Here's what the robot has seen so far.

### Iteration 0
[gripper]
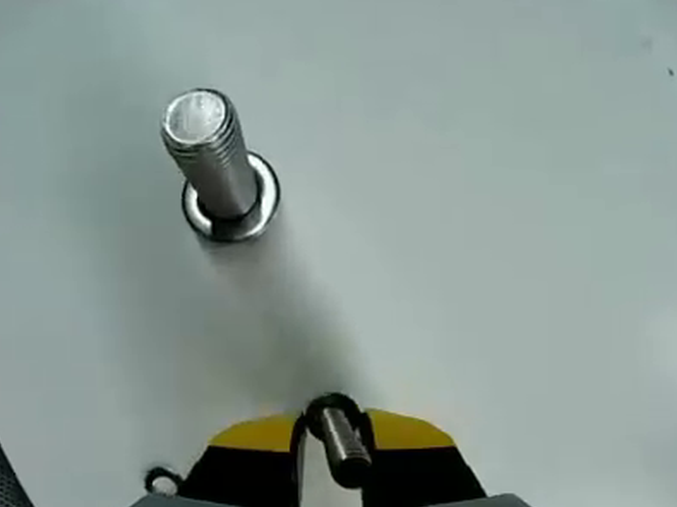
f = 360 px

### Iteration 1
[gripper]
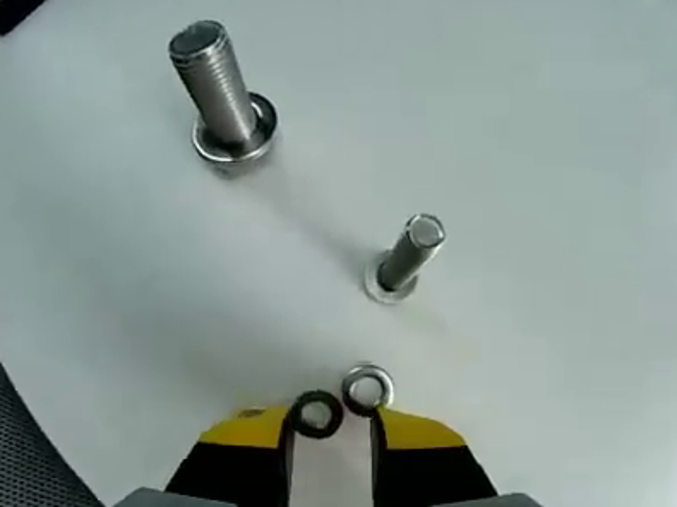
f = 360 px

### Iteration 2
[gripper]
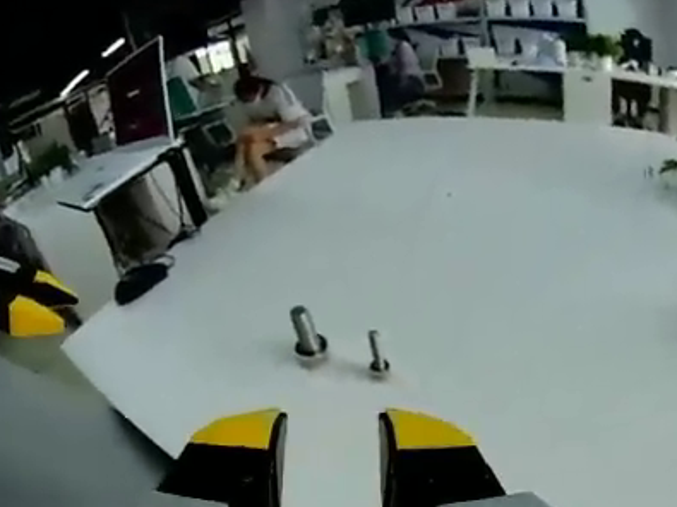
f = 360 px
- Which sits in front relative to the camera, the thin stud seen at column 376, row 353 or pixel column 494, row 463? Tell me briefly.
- Pixel column 494, row 463, by the look of it.
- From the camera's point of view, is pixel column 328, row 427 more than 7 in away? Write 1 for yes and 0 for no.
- 1
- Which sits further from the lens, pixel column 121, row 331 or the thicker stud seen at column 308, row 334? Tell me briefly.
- Pixel column 121, row 331 is the more distant one.
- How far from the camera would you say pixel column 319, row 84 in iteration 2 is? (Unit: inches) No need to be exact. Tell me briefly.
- It's 118 in away.
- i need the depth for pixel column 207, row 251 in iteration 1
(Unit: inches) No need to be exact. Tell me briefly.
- It's 6 in away.
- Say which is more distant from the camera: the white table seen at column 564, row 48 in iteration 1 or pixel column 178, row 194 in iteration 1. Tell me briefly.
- That's the white table seen at column 564, row 48 in iteration 1.
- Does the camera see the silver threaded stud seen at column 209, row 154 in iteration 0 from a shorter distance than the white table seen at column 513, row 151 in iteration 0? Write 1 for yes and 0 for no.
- 1
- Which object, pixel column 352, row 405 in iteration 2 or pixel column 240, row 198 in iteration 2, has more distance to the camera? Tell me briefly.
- Pixel column 240, row 198 in iteration 2 is the farther one.
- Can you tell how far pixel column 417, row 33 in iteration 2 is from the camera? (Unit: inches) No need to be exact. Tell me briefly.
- 187 in from the camera.
